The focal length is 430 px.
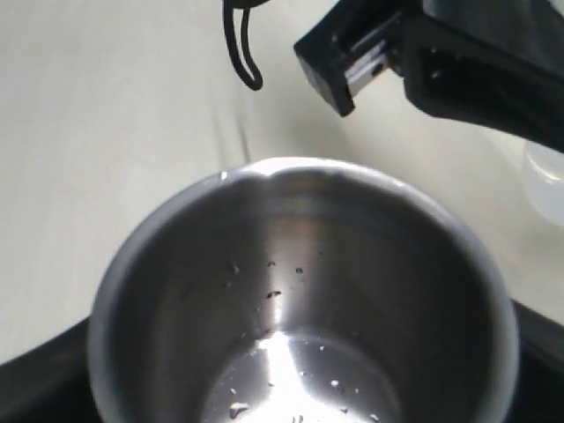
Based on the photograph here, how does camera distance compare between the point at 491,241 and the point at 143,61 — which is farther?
the point at 143,61

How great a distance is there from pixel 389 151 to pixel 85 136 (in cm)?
19.8

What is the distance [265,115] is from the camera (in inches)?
11.78

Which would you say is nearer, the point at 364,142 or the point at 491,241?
the point at 491,241

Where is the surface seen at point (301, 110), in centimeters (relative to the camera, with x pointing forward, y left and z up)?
(30.3, -1.5, 5.9)

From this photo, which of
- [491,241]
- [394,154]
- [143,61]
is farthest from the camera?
[143,61]

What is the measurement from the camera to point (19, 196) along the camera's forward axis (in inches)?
9.87

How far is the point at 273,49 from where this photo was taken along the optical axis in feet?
1.18

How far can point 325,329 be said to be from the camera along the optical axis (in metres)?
0.12

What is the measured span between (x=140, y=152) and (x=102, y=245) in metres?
0.07

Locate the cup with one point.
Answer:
[300, 291]

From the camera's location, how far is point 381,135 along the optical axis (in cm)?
28.4

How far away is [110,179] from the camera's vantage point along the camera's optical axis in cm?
26.0

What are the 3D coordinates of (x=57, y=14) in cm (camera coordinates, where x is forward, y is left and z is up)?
(40.8, 20.8, 16.8)

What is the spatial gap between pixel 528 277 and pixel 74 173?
0.835 ft

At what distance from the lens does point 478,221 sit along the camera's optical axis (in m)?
0.23

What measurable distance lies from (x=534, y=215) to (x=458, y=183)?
42 mm

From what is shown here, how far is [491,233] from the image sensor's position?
229mm
